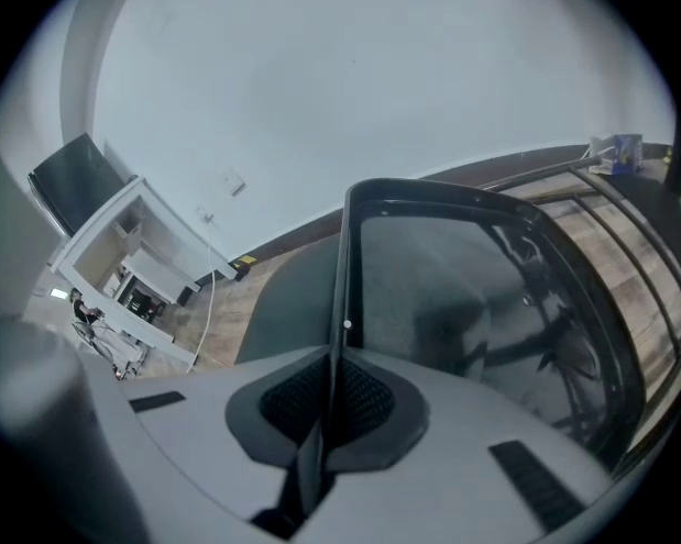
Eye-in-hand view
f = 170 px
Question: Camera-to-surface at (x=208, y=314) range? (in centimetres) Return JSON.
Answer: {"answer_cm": 81.5}

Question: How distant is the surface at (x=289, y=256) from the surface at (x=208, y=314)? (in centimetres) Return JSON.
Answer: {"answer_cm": 66.3}

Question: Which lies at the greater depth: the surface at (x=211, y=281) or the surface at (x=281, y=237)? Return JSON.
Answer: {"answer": "surface at (x=211, y=281)"}

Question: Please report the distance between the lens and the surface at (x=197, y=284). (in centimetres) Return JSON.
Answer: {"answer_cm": 122.0}

